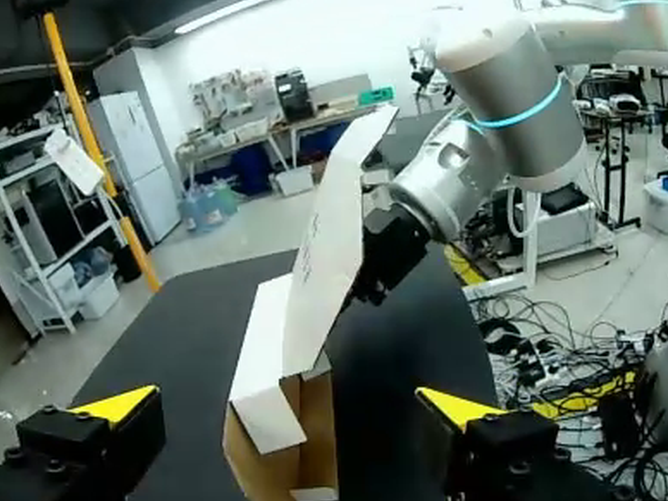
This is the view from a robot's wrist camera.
Give me the range from the camera to the surface at (19,334). Answer in a sentence. The distance from the camera to the surface at (19,334) is 265 cm.
I'm checking: the surface at (162,23) further than 200 cm from the camera? Return a boolean. True
What depth does the camera see the surface at (52,346) at? Answer in a sentence. The estimated depth of the surface at (52,346) from the camera is 234 cm.
How far does the surface at (128,174) lie from the point of view of this shot? Tell me briefly. The depth of the surface at (128,174) is 360 cm.
How far does the camera sit from the surface at (102,355)? Answer in a sentence. In camera coordinates, the surface at (102,355) has a depth of 206 cm.
Depth check: is the surface at (7,247) in front of the surface at (267,178) from the camera's point of view? Return a boolean. True
Please give distance of the surface at (102,355) from the surface at (52,346). Reply in plain English. Straight-line distance, the surface at (102,355) to the surface at (52,346): 85 cm.
